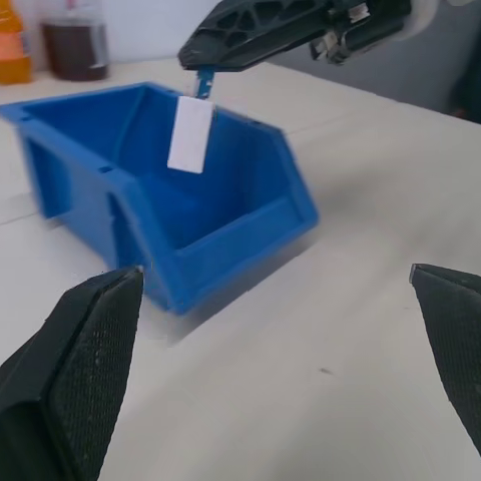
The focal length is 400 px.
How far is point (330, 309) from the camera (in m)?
0.241
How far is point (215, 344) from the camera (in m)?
0.212
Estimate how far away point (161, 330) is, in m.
0.216
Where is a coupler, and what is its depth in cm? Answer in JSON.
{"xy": [190, 133], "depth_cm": 19.1}
